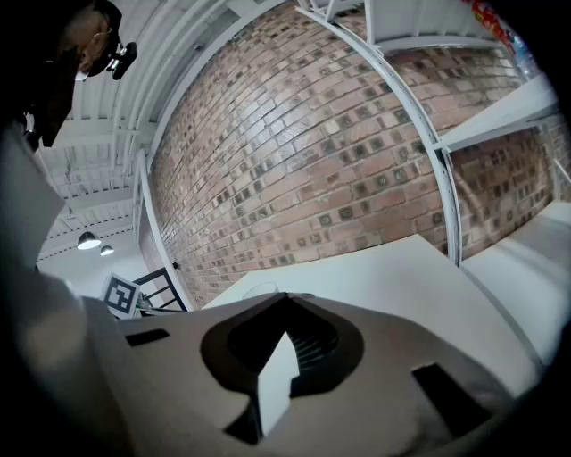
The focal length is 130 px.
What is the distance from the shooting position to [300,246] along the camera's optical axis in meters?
0.572

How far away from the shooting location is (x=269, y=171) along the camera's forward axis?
555 millimetres

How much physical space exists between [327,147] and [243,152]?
0.403 metres

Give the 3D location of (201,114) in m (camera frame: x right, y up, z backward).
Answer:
(-0.588, 0.768, -0.682)

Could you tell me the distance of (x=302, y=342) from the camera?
79 mm

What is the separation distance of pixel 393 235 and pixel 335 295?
305 mm

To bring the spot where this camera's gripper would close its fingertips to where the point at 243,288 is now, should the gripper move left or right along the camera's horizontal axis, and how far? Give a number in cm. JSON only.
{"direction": "left", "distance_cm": 18.2}

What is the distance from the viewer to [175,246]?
1.331 metres

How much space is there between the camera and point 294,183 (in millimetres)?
517

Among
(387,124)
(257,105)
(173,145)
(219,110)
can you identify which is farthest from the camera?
(173,145)

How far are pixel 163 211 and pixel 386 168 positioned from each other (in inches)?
81.01

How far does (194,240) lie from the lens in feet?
3.320

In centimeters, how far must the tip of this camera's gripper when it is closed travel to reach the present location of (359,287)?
27.1

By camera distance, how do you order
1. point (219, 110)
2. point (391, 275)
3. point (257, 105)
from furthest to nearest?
1. point (219, 110)
2. point (257, 105)
3. point (391, 275)

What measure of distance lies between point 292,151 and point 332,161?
163 mm

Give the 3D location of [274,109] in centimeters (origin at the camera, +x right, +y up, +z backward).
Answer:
(-5.1, 50.1, -47.4)

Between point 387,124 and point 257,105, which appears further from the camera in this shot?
point 257,105

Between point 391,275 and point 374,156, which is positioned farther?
point 374,156

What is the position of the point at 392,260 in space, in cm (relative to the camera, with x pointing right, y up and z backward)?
(29.6, -9.7, -31.4)

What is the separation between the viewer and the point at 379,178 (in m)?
0.380

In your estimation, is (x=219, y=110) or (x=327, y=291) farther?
(x=219, y=110)

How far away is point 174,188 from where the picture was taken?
103.3 cm

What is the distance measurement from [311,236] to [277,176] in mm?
290

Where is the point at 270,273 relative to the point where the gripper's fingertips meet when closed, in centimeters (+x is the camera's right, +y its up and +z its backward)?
(-6.5, -17.1, -49.6)

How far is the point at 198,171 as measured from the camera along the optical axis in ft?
2.601

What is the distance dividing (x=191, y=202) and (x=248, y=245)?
0.636m

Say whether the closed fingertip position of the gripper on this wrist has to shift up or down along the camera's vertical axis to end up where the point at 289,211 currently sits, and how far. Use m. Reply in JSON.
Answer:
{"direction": "up", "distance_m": 0.109}
